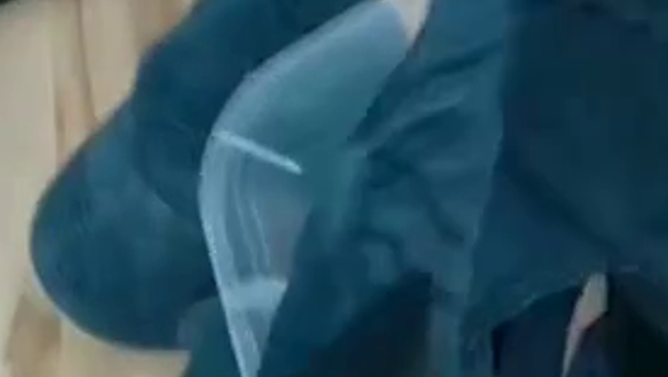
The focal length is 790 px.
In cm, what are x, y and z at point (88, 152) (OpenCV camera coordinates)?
(-10.6, -1.6, 37.0)

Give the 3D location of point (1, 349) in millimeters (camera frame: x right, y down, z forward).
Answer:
(-168, 82, 439)

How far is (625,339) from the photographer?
9.2cm

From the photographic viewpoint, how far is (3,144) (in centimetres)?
48.0

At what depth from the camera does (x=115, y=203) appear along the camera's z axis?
355 millimetres

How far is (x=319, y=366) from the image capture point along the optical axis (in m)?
0.079

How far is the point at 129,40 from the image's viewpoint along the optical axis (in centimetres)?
45.2

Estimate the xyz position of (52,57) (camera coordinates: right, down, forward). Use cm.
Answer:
(-15.6, -7.5, 47.9)

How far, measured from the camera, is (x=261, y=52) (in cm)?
36.3

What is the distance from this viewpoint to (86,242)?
1.190 feet

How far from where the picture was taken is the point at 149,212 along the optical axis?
13.72 inches

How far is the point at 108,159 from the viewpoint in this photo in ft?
1.178
